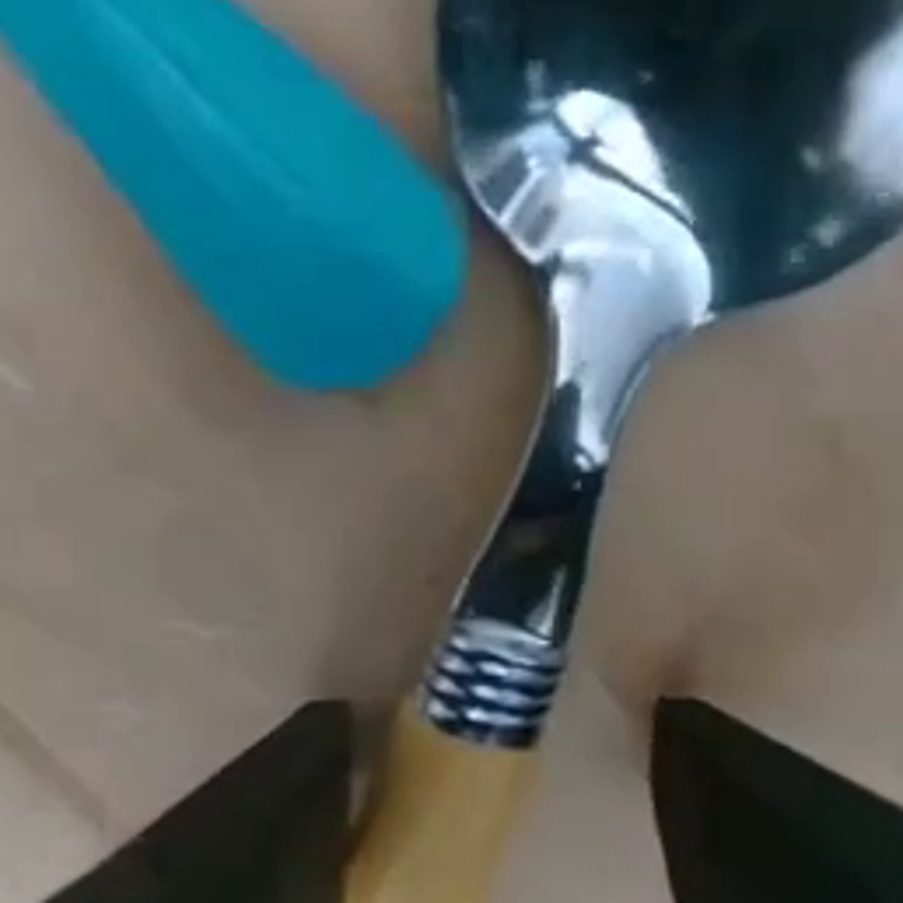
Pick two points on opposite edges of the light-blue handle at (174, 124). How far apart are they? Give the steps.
Actual size ≈ 1.6 cm
Opposite edges: (112, 179), (276, 37)
Apparent size = √((276 − 112)² + (179 − 37)²) = 217 px
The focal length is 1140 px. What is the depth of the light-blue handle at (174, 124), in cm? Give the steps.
Distance from the camera = focal length × actual size ÷ apparent size = 1140 × 1.6 ÷ 217 = 8.4 cm
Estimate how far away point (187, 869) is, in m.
0.070
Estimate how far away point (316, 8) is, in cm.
8.4
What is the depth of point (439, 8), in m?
0.083
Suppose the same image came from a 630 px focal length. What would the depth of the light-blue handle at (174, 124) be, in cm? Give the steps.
Distance from the camera = focal length × actual size ÷ apparent size = 630 × 1.6 ÷ 217 = 4.6 cm
